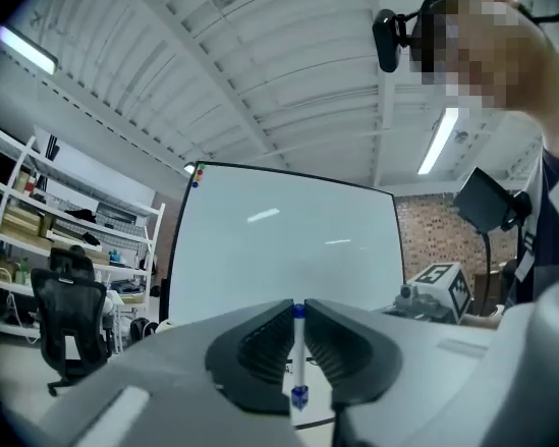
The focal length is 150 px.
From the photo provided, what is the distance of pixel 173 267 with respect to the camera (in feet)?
1.857

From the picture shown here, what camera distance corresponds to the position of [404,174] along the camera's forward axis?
7.263 ft

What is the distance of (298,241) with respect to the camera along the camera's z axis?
2.216 feet

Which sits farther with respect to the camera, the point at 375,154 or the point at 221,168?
the point at 375,154

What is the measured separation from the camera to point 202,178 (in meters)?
0.690

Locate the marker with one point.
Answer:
(296, 350)

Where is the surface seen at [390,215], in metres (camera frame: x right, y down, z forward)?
(0.671, -0.050, 0.800)

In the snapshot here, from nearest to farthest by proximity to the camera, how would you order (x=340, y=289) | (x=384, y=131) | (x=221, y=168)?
1. (x=340, y=289)
2. (x=221, y=168)
3. (x=384, y=131)

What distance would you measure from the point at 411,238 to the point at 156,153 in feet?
14.020

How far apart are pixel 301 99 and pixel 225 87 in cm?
78.0

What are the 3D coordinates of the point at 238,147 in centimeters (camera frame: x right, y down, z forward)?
(-60.7, -111.1, 209.9)

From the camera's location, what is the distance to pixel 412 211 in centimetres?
207.9

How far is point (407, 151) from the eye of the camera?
1715mm

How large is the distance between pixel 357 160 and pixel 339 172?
421 millimetres

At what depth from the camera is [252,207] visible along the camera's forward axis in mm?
688

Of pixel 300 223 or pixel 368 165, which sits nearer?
pixel 300 223

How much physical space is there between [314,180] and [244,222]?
1.352 feet

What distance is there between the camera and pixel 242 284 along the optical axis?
1.946ft
